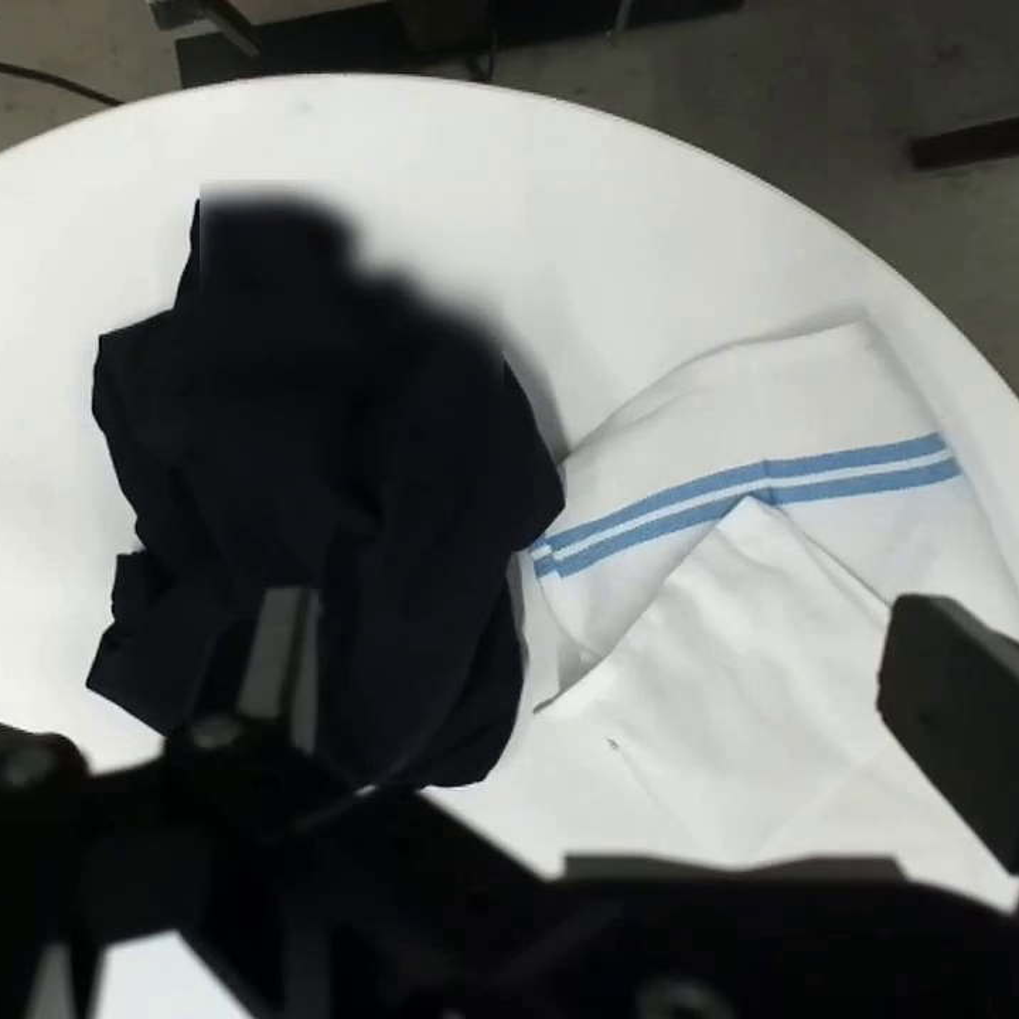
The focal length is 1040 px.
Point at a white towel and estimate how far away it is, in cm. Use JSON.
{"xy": [784, 422], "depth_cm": 53.2}
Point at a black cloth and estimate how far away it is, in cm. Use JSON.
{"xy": [319, 426], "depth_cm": 49.5}
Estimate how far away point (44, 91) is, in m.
1.322
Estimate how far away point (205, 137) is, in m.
0.558
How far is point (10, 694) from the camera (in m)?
0.642
